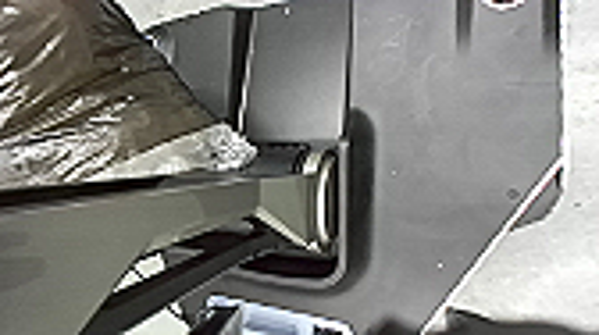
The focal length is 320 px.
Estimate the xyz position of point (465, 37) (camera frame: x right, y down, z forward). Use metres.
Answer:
(0.197, -0.154, 0.380)

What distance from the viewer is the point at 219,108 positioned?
52.6 cm

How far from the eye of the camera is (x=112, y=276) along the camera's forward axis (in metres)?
0.156

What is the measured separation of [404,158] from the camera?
38.9cm

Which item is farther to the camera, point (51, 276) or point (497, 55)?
point (497, 55)

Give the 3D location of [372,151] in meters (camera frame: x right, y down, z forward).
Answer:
(0.092, -0.020, 0.402)

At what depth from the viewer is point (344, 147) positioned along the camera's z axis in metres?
0.377

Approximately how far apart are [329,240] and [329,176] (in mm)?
75

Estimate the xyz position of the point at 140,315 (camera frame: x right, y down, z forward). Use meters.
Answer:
(-0.088, 0.083, 0.180)

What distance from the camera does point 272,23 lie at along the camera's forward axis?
1.773ft

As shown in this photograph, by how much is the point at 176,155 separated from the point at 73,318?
0.578 ft

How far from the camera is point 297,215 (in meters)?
0.321

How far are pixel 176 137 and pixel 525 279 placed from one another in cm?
65.8

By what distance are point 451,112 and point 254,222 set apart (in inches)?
10.25

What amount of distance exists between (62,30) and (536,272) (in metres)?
0.773

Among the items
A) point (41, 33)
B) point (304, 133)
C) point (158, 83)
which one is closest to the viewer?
point (41, 33)

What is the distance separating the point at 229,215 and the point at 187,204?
0.045 metres

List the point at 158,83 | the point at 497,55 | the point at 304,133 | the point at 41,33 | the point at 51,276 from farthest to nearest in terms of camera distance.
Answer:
the point at 304,133 > the point at 497,55 > the point at 158,83 > the point at 41,33 > the point at 51,276

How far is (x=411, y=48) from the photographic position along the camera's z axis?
1.321ft

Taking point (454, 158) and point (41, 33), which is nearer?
point (41, 33)

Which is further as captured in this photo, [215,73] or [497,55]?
[215,73]

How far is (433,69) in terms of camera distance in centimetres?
39.0

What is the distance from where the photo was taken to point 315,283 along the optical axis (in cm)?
38.6
